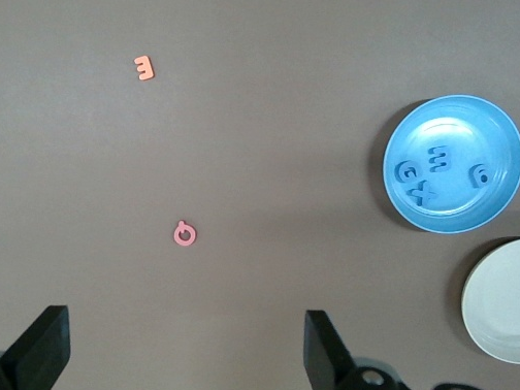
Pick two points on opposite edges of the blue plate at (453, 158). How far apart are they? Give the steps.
True size: about 19.9 cm
Edges: (453, 95), (453, 232)
Size in pixels = 232 - 95 = 137 px
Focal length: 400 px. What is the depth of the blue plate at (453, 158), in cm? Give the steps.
Distance = focal length * true size / size in pixels = 400 * 19.9 / 137 = 58.1 cm
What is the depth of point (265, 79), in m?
0.580
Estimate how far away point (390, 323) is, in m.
0.627
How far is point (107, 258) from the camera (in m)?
0.621
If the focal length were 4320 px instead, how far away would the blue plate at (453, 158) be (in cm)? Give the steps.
Distance = focal length * true size / size in pixels = 4320 * 19.9 / 137 = 627.5 cm
